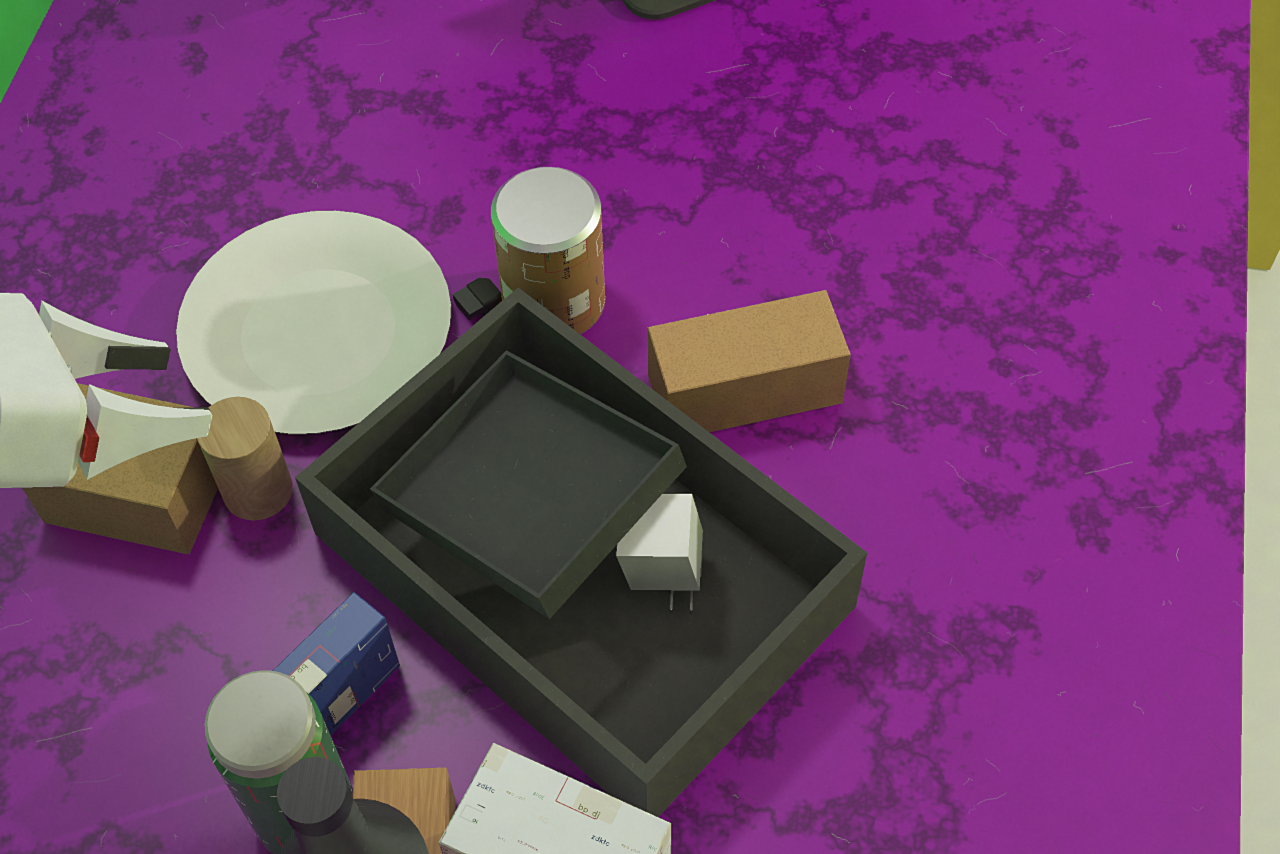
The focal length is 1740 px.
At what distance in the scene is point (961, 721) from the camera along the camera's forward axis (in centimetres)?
108.6

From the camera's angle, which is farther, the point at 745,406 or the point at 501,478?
the point at 745,406

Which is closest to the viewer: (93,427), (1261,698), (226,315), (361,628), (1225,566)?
(93,427)

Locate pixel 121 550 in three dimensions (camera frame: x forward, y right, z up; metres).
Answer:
(1.157, -0.344, -0.082)

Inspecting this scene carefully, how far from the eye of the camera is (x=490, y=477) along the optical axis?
1115 millimetres

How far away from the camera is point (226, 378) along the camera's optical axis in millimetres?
1214

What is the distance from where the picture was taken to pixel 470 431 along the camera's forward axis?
44.98 inches

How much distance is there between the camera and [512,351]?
1205mm

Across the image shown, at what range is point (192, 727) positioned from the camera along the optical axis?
109.0 centimetres

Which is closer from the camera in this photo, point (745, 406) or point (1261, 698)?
point (745, 406)

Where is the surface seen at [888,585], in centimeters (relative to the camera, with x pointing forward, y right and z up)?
(113.7, 16.2, -10.3)

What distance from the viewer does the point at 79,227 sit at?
1.302m

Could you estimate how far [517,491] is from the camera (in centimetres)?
110.2

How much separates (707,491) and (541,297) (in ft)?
0.581

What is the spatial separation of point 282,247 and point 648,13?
0.358 meters

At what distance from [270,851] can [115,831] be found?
0.099 metres

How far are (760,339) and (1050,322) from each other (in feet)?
0.747
